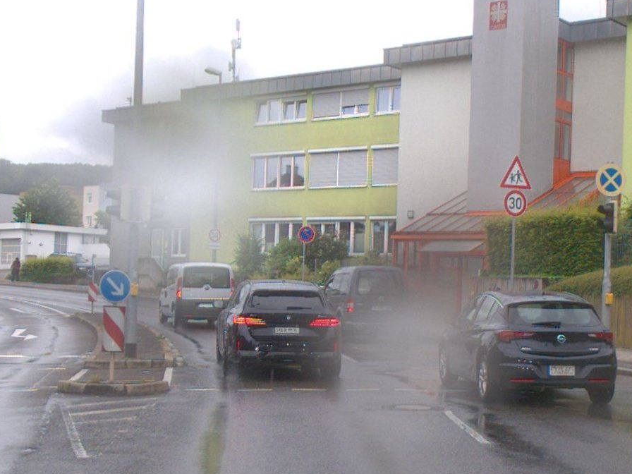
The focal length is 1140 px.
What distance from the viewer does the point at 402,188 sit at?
50132mm

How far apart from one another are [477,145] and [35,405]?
3086 cm

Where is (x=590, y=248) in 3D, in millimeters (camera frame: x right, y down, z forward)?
(7210, 281, 29620)

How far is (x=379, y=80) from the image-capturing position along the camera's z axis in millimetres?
54748

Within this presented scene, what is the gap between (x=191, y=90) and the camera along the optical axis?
62.4 m

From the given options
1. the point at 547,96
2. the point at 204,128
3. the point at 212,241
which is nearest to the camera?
the point at 547,96

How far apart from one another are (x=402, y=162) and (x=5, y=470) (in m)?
41.7

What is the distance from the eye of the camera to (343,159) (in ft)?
183

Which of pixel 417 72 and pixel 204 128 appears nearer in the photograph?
pixel 417 72

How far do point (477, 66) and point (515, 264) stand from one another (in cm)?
1175

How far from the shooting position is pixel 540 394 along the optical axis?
1409 cm

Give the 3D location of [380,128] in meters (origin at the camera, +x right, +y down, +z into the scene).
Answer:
(3.08, -4.91, 54.48)

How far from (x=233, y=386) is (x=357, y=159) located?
39035mm

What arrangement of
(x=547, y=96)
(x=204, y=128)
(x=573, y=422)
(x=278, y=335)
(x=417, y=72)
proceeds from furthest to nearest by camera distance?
(x=204, y=128) > (x=417, y=72) > (x=547, y=96) > (x=278, y=335) > (x=573, y=422)

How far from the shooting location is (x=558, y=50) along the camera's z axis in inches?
1709

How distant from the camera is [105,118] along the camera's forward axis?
234 ft

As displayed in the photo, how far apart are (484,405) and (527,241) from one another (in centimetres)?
1862

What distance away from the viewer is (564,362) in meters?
14.2

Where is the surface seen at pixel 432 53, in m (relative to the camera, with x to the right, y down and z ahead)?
(4.97, -7.48, 48.88)

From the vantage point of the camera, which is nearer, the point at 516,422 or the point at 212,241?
the point at 516,422

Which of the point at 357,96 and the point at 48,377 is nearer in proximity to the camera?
the point at 48,377

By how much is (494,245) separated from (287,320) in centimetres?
1810

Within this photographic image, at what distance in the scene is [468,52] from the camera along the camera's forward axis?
4772 centimetres
